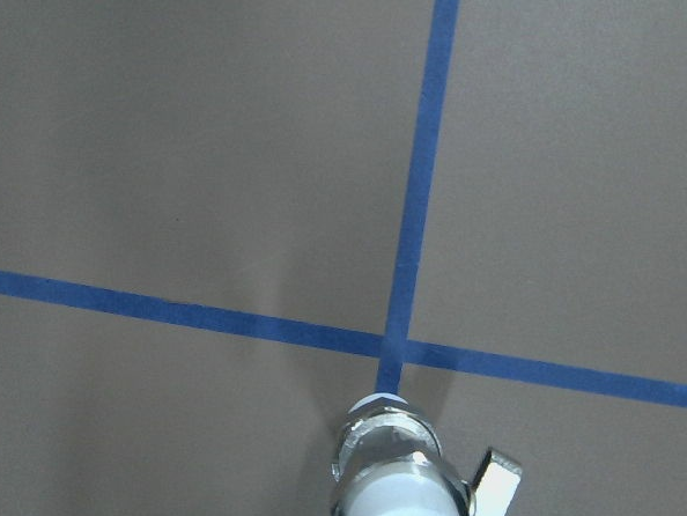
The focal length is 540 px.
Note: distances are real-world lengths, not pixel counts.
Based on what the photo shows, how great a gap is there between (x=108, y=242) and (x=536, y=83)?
0.629 feet

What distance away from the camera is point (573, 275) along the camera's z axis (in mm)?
227

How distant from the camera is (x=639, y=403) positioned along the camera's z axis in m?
0.229

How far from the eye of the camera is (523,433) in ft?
0.756

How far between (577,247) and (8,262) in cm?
24.2

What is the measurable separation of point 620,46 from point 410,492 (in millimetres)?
196

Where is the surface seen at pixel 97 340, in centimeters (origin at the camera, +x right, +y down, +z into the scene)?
(-10.5, 3.5, 23.2)

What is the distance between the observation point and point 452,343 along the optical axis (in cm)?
22.9

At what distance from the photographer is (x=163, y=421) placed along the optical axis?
0.233m

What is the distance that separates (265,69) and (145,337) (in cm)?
12.4

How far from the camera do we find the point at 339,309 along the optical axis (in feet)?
0.752

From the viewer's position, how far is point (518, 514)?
0.232 m

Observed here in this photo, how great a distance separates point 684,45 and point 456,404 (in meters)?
0.179

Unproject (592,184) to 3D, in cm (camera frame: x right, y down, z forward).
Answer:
(10.5, -3.1, 22.5)

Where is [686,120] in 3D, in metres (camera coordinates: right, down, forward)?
(0.144, -0.058, 0.223)

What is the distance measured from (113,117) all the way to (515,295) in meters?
0.185

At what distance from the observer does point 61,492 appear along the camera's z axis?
0.235 meters

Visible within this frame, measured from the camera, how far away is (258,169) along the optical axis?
0.227 m
